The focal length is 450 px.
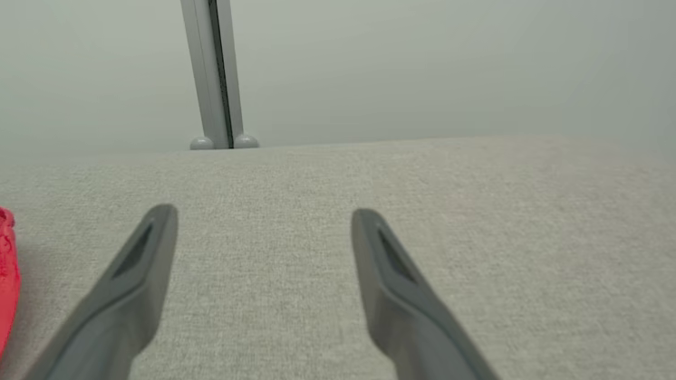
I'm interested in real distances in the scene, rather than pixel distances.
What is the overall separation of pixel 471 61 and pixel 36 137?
0.663 m

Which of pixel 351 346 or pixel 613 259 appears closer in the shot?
pixel 351 346

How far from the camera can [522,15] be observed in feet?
2.007

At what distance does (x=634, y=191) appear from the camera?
13.05 inches

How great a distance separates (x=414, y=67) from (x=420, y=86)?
30 millimetres

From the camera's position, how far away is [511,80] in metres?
0.657

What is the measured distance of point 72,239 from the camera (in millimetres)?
258

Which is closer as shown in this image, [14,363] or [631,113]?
[14,363]

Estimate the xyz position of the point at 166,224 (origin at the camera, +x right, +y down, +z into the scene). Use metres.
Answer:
(-0.038, 0.008, 0.093)

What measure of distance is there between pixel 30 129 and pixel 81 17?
208mm

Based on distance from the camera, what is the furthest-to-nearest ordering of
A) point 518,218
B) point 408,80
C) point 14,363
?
point 408,80 → point 518,218 → point 14,363

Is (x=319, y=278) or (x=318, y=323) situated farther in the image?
(x=319, y=278)

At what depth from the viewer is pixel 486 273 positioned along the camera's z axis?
249 millimetres

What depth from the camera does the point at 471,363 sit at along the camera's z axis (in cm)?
7.1

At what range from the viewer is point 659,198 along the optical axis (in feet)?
1.066

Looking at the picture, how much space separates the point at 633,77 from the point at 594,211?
46.6cm

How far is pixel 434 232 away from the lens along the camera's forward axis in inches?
10.93

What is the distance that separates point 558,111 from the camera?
687mm

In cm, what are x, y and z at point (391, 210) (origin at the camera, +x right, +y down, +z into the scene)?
(3.4, 1.3, 29.6)

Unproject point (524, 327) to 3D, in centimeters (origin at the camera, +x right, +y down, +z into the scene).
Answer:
(8.6, 6.4, 21.9)

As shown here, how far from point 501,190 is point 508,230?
48 millimetres

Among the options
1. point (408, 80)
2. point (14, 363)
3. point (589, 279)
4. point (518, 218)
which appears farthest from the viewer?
point (408, 80)

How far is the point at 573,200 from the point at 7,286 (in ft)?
1.117
